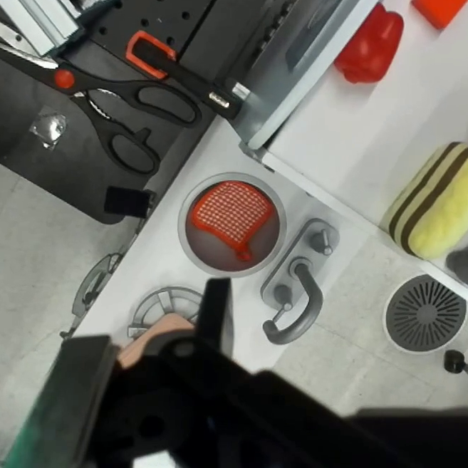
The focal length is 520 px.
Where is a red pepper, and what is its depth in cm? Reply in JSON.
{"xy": [371, 44], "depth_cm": 33.9}
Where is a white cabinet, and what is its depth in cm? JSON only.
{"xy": [446, 78], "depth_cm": 39.0}
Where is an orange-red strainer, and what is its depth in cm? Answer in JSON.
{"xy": [231, 211], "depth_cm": 80.9}
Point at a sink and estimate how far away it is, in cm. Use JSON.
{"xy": [210, 251], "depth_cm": 81.4}
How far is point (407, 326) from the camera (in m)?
1.396
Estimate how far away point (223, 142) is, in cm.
74.2
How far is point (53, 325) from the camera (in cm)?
123.0
